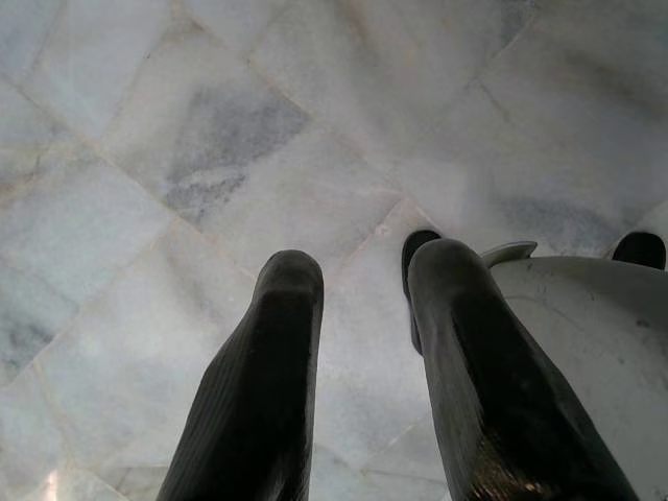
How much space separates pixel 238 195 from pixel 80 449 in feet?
1.731

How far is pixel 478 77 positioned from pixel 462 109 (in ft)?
0.161

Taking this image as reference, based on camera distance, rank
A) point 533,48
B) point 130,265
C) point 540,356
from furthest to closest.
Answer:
point 130,265 > point 533,48 > point 540,356

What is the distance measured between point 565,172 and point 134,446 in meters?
0.826

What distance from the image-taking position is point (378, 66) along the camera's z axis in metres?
0.619

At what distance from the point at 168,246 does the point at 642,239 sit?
0.717 meters

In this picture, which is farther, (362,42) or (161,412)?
(161,412)

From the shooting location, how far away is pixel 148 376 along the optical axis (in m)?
0.708

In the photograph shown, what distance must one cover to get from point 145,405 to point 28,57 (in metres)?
0.587

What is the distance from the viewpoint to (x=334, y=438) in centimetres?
69.1

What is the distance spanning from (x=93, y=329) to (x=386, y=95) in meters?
0.605

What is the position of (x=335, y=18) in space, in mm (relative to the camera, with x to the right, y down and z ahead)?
(-2, -337, 617)

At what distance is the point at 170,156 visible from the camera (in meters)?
0.657

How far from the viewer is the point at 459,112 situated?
618mm

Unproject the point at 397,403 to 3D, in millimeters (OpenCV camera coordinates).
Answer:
(96, 246, 675)

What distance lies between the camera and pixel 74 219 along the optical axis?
683mm

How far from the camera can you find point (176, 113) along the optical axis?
0.648 metres

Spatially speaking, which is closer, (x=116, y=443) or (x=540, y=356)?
(x=540, y=356)

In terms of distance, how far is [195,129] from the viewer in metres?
0.649

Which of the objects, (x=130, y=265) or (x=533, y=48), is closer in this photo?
(x=533, y=48)

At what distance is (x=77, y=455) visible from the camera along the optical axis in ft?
2.415

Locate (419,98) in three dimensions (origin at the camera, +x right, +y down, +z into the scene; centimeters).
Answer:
(12.0, -22.0, 62.0)

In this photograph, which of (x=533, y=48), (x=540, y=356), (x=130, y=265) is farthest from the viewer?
(x=130, y=265)
